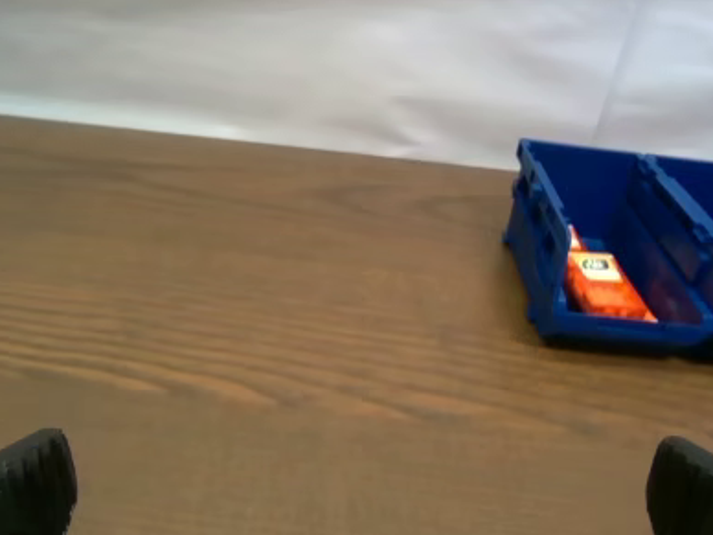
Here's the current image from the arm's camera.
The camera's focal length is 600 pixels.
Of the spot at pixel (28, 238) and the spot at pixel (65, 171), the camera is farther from the spot at pixel (65, 171).
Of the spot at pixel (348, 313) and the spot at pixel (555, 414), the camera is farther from the spot at pixel (348, 313).
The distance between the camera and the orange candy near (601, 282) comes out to 0.391 m.
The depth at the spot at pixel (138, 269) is 0.412 m.
